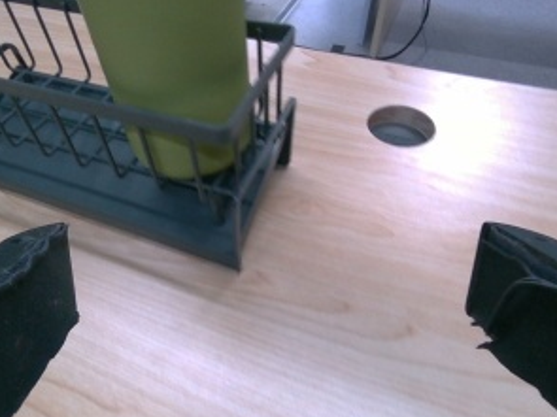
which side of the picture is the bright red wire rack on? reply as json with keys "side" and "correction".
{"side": "left", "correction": "the rack is dark grey, not bright red"}
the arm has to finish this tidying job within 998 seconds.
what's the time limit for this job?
998 seconds
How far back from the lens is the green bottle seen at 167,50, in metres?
0.160 m
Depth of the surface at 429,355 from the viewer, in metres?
0.213 m
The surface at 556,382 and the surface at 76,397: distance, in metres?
0.200 m
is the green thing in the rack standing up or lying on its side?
it's standing upright.
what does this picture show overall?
a wire dish rack holding a rounded container on a wood-look table with a round hole in it, seen between two gripper fingers.
